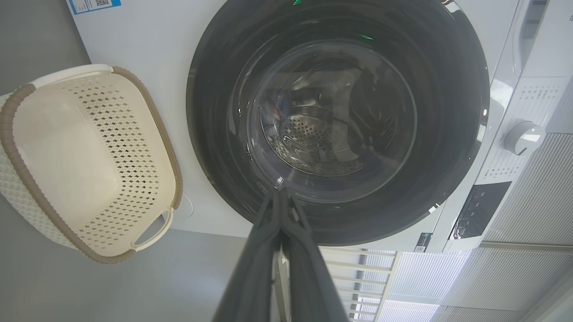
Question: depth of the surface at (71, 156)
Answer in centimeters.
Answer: 37.7 centimeters

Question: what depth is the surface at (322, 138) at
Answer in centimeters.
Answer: 41.7 centimeters

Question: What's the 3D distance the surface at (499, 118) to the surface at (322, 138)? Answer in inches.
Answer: 10.6 inches

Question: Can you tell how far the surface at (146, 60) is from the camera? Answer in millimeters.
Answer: 360 millimeters

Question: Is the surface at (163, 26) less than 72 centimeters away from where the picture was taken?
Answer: Yes

